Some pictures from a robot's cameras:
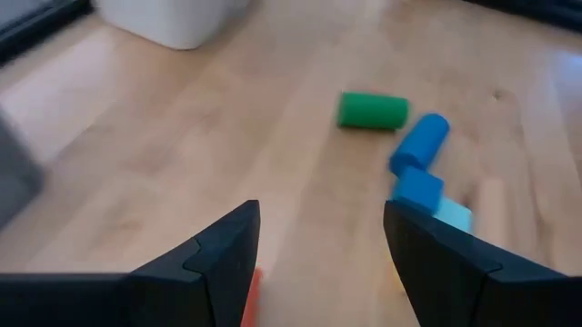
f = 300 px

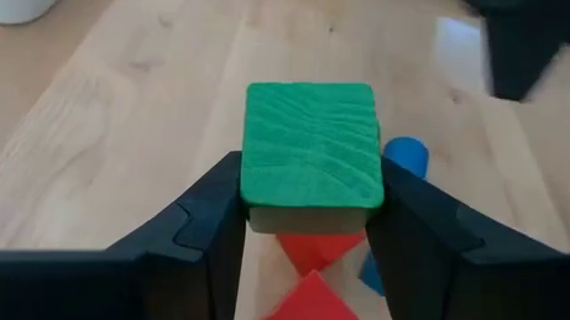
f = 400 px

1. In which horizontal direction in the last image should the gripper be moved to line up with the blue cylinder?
right
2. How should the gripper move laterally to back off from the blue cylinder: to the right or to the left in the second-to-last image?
left
